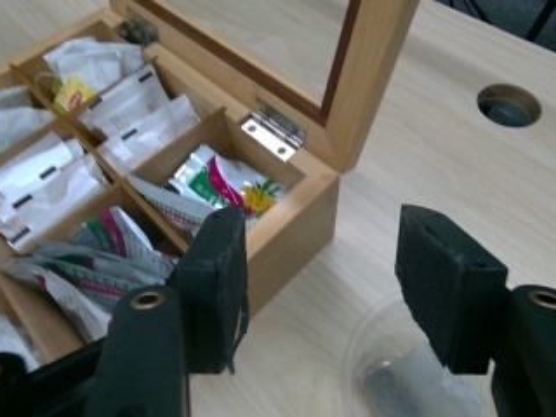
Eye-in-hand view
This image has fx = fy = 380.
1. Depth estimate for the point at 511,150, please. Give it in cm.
28.0 cm
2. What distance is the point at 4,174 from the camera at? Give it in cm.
21.8 cm
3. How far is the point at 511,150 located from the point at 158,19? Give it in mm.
269 mm
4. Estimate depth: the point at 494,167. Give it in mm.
274 mm
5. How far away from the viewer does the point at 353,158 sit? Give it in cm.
19.1 cm
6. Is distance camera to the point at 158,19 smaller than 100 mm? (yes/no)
no
